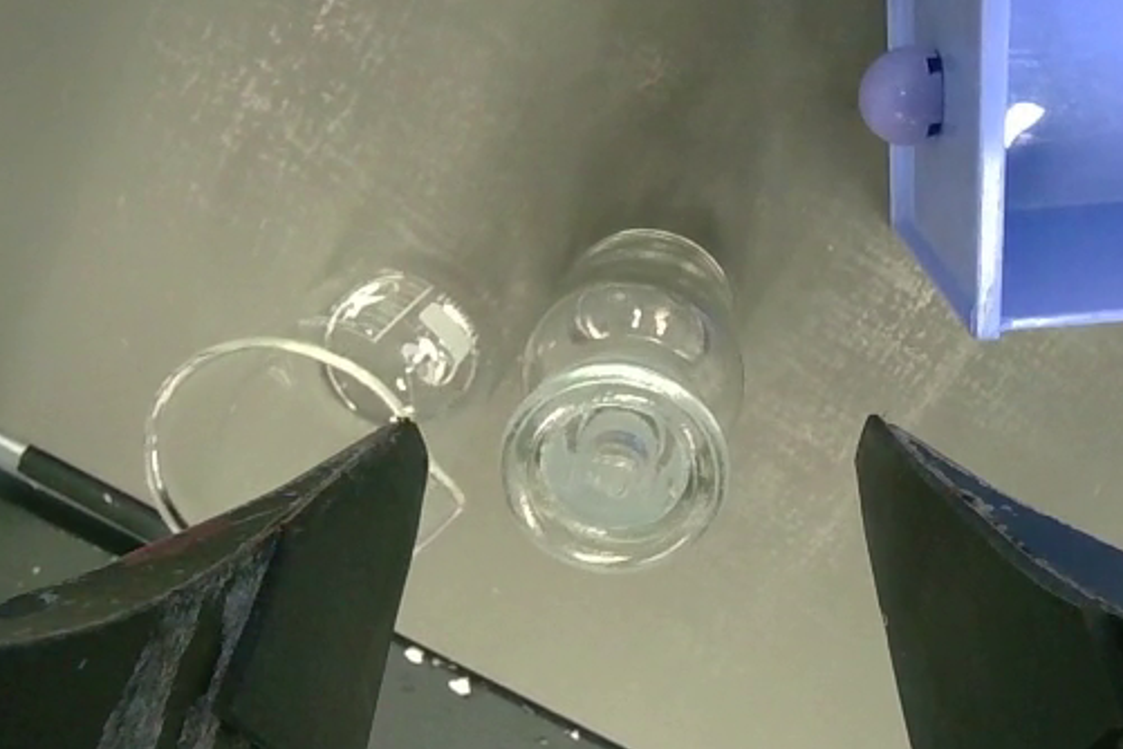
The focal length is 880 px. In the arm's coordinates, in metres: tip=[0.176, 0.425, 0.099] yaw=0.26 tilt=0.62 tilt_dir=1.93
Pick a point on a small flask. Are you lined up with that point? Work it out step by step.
Small flask: pixel (617, 433)
Where the gripper would land if lowered straight down: (641, 445)
Offset right in the picture ≈ -0.003 m
Offset up in the picture ≈ 0.005 m
Picture right, in the arm's axes = (cos(yaw), sin(yaw)) = (cos(0.26), sin(0.26)) = (0.966, 0.257)
Picture up, in the arm's axes = (-sin(yaw), cos(yaw)) = (-0.257, 0.966)
Move = offset right × picture right + offset up × picture up = -0.003 × (0.966, 0.257) + 0.005 × (-0.257, 0.966) = (-0.004, 0.004) m
Goal = tip + move = (0.176, 0.425) + (-0.004, 0.004) = (0.172, 0.429) m
Length of the move = √((-0.004)² + 0.004²) = 0.006 m
Lined up (within 0.02 m)? 0.006 < 0.02, so yes
